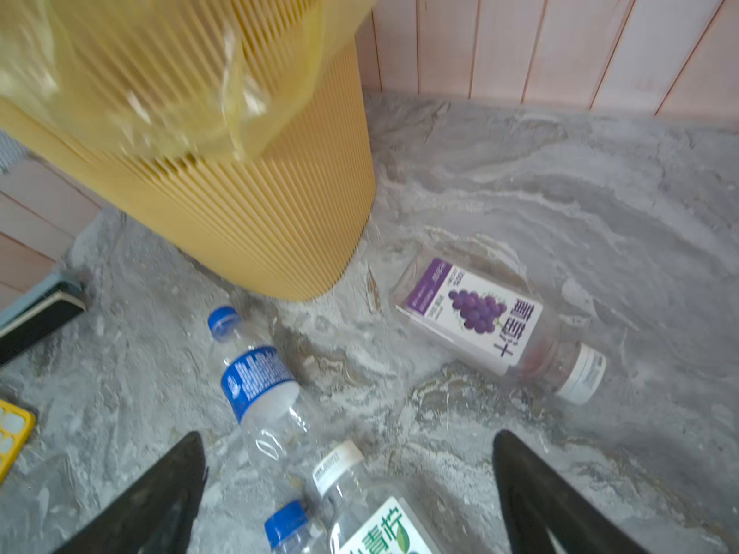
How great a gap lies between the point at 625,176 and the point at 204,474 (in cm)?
41.7

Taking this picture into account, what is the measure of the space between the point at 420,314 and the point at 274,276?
13.5 cm

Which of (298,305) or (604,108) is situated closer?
(298,305)

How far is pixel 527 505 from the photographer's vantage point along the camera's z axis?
85 millimetres

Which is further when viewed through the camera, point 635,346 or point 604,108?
point 604,108

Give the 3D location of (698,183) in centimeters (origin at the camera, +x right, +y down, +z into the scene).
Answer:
(30.6, -8.2, 31.2)

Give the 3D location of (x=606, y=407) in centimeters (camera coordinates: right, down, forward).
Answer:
(17.8, 9.2, 24.9)

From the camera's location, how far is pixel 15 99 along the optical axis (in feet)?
0.319

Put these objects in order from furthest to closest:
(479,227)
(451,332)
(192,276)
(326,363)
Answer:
(192,276) > (479,227) > (326,363) > (451,332)

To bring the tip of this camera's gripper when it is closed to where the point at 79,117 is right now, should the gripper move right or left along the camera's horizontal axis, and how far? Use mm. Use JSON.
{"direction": "left", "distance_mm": 98}

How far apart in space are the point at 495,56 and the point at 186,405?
0.532m

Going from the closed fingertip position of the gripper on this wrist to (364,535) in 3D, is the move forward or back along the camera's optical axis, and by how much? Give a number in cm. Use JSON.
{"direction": "forward", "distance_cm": 11.0}

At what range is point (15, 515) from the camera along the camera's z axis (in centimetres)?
29.9

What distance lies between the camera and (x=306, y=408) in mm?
289

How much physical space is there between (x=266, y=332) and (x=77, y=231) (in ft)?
1.411

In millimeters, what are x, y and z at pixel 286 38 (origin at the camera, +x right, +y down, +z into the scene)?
(-40, -108, 145)

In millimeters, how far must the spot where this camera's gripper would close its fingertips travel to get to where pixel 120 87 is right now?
147

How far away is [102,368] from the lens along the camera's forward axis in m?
0.357

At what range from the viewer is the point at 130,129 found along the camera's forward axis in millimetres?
118

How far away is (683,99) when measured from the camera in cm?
36.0

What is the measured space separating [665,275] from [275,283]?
0.343 meters

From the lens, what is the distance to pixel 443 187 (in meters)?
0.370

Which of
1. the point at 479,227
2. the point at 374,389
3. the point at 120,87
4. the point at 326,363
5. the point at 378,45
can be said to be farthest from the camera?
the point at 378,45

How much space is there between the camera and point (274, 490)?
0.868 feet

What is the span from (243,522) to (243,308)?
0.191 m

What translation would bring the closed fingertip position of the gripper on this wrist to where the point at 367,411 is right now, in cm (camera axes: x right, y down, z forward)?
(0.5, 6.3, 18.3)
